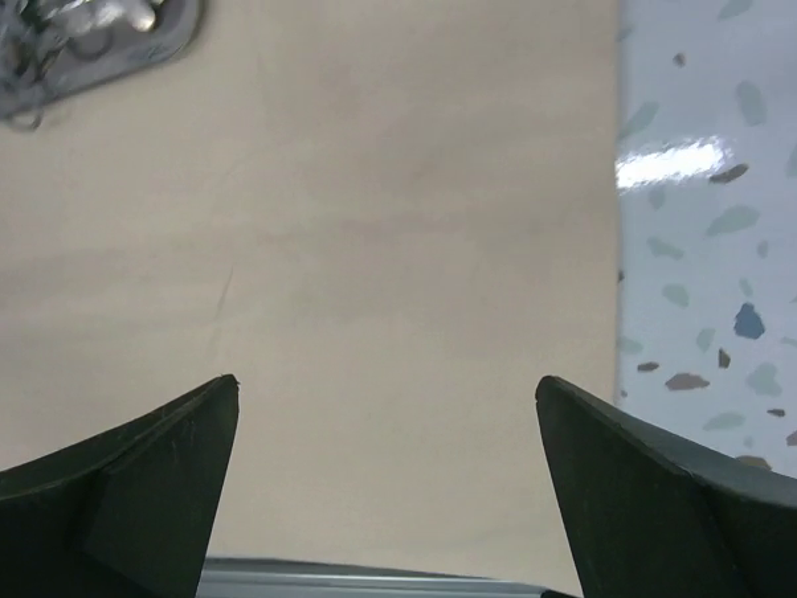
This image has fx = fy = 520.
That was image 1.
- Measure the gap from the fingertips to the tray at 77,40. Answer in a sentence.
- The Euclidean distance from the gripper fingertips to the tray at 77,40 is 233 mm.
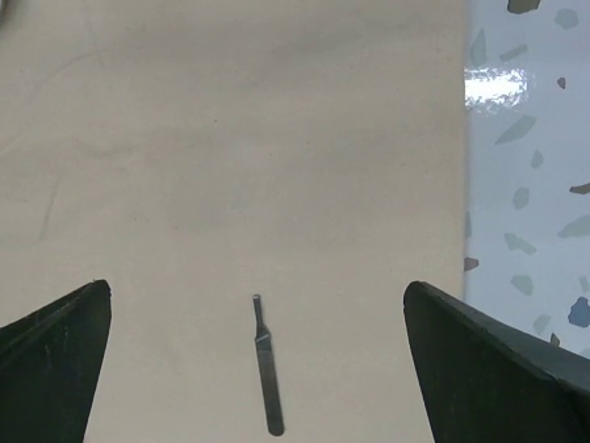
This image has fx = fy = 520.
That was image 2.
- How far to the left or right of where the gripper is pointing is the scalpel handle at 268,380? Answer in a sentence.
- The off-center distance of the scalpel handle at 268,380 from the gripper centerline is 6 mm right.
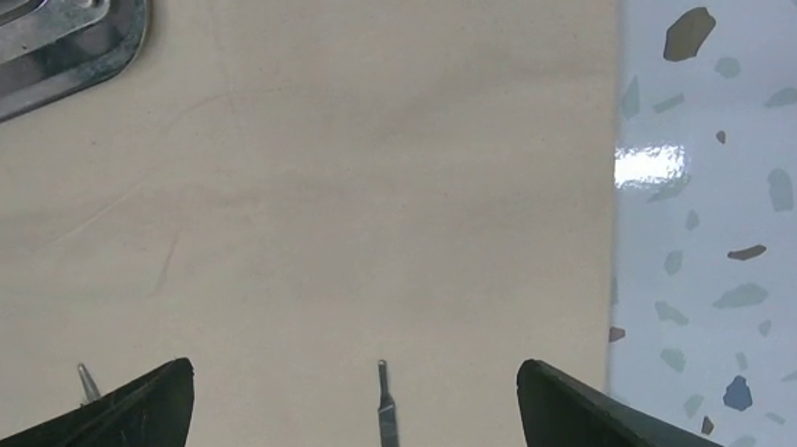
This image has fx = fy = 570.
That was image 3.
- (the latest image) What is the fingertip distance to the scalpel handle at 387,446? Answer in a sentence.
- The Euclidean distance from the gripper fingertips to the scalpel handle at 387,446 is 197 mm.
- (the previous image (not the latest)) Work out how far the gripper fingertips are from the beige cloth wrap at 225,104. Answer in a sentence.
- The distance from the fingertips to the beige cloth wrap at 225,104 is 116 mm.
